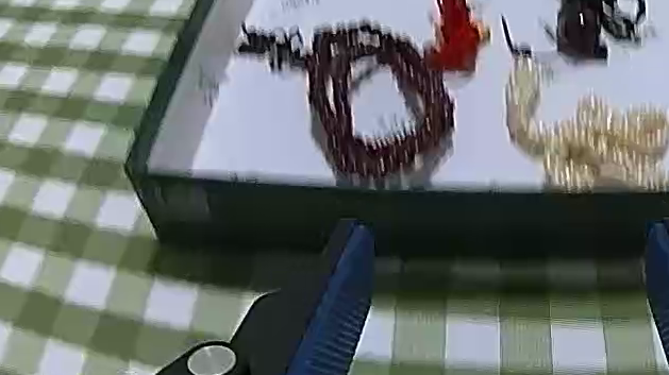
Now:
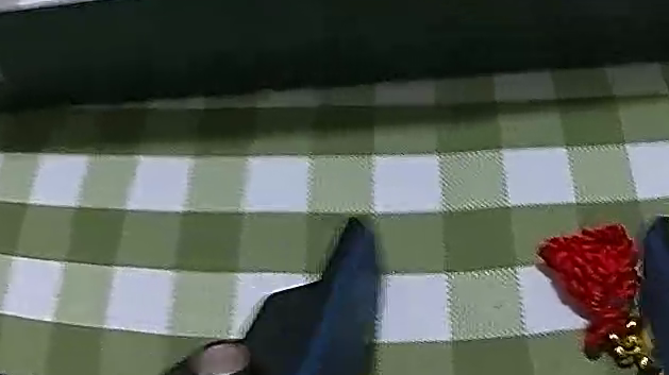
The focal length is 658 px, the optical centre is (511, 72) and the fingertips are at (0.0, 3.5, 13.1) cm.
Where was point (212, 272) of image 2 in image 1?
out of view
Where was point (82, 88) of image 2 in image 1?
[289, 242]
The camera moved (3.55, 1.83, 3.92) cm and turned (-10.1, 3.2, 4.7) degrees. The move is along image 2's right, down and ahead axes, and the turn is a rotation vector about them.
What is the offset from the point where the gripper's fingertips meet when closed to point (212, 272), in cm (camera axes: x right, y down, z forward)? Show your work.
Match in image 1: out of view, so can't triangulate
Estimated depth ≈ 11.9 cm
Right of the camera ≈ -6.1 cm
Down from the camera ≈ 4.1 cm
Offset = (right, down, depth) − fingertips = (-6.1, 4.1, 11.9) − (0.0, 3.5, 13.1) = (-6.1, 0.6, -1.2) cm
Would the fingertips close on that exact spot? no
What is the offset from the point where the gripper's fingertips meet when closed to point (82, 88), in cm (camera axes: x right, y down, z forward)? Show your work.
Match in image 1: (289, 242)
Lens distortion: too large to triangulate
Estimated depth ≈ 13.5 cm
Right of the camera ≈ -10.4 cm
Down from the camera ≈ 0.4 cm
Offset = (right, down, depth) − fingertips = (-10.4, 0.4, 13.5) − (0.0, 3.5, 13.1) = (-10.4, -3.1, 0.4) cm
Would the fingertips close on that exact spot? no
